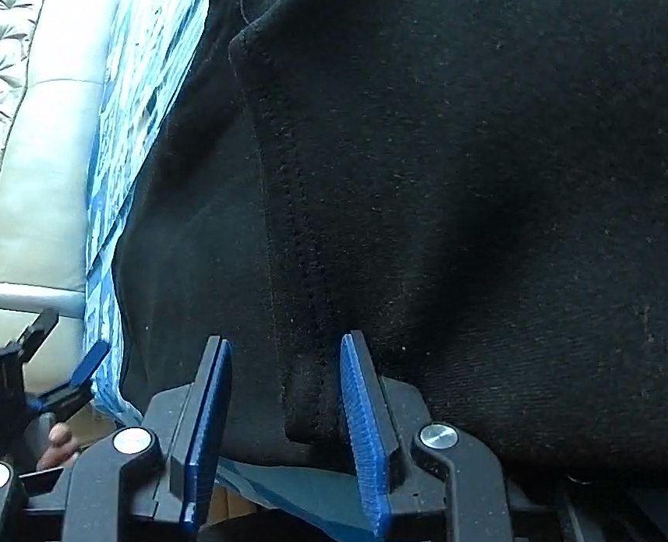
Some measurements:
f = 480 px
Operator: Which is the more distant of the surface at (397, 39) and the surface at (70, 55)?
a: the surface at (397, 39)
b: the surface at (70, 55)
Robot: b
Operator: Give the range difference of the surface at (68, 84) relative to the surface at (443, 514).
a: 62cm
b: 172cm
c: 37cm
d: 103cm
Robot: d
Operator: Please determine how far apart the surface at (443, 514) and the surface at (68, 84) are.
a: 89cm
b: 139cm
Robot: b
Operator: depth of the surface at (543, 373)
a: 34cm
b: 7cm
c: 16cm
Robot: b
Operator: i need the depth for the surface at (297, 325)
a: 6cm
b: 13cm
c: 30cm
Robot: b
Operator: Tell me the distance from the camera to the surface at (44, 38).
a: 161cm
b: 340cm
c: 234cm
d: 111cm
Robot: d
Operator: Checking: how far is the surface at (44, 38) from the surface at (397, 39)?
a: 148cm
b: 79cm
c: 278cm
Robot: a
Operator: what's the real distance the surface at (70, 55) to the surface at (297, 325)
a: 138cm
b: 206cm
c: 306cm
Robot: a
